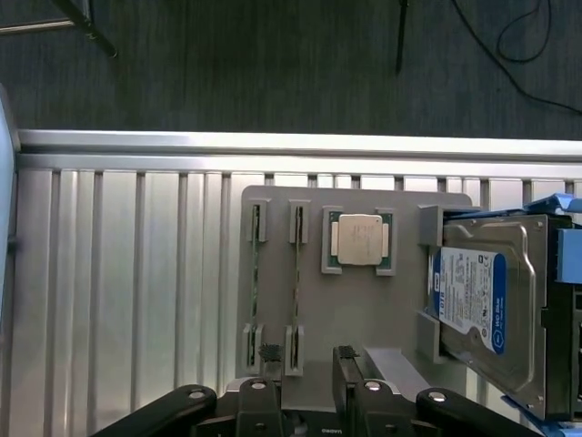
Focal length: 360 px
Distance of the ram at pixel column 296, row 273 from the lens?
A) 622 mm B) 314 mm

B) 314 mm

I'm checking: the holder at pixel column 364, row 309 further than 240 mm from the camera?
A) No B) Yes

B) Yes

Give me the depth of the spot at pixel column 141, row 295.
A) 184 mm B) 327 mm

B) 327 mm

